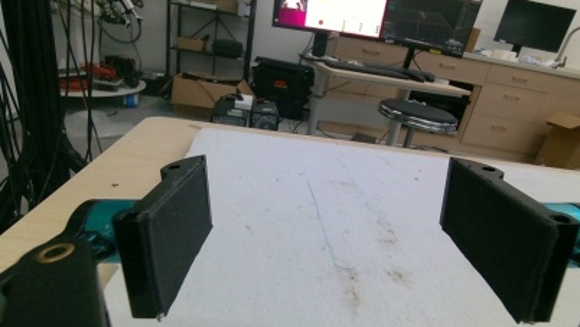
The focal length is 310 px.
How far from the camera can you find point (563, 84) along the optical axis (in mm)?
2525

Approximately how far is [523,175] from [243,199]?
18.13 inches

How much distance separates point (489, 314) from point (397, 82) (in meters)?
1.67

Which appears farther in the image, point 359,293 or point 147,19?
point 147,19

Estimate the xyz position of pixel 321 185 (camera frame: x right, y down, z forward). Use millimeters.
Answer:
(33, 23, 331)

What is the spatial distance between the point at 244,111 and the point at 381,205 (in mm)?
1479

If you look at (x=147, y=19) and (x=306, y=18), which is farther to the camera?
(x=147, y=19)

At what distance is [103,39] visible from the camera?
114.44 inches

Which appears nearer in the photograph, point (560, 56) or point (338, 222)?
point (338, 222)

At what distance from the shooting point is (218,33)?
3027mm

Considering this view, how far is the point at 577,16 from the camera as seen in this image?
2.64m

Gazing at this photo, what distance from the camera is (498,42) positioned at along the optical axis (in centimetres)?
280.9

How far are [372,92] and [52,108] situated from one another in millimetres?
1906

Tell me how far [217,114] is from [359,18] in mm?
956

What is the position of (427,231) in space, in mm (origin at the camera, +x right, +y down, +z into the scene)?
(122, 60, 276)

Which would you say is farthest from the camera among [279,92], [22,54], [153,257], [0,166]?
[279,92]

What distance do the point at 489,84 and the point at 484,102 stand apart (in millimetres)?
161

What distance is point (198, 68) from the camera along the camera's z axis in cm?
306.8

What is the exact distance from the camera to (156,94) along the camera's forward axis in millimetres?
3024

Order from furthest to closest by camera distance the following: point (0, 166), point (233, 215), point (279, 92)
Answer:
1. point (279, 92)
2. point (0, 166)
3. point (233, 215)

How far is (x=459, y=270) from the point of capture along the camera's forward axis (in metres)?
0.23

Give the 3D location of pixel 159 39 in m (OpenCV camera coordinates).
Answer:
(-1.253, -1.193, 3.005)

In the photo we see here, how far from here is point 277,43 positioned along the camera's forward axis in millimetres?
2947
